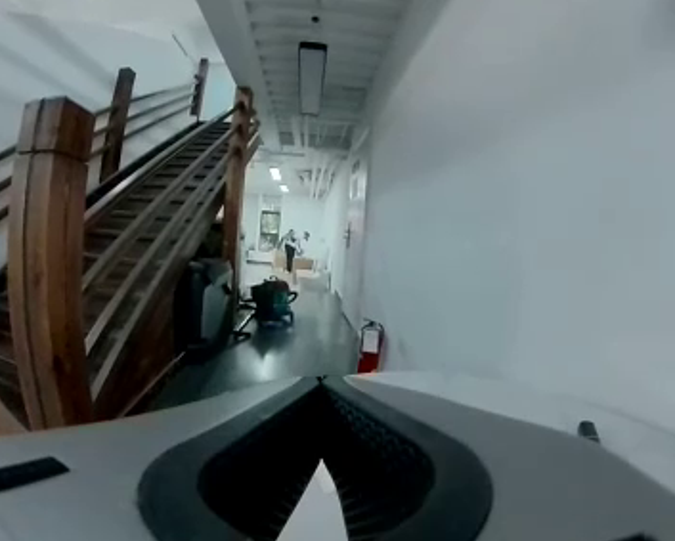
Question: What's the camera's distance to the spot at x=195, y=362?
Answer: 1.92 metres

Question: From this vantage point, how far off is the spot at x=563, y=142?
Answer: 0.52 metres

Question: Please tell me the depth of the spot at x=331, y=324 as seen from the camera.
Answer: 3.25 metres

Question: Report the depth value at the spot at x=392, y=270.
Answer: 1.82 metres

Question: what depth is the spot at x=477, y=241 at
Answer: 0.90 metres

Question: Which is nearest the camera out of the spot at x=167, y=195 and the spot at x=316, y=274?
Answer: the spot at x=167, y=195

Question: How much is the distance from the spot at x=392, y=270 to the spot at x=563, y=142?
Answer: 1.34 metres

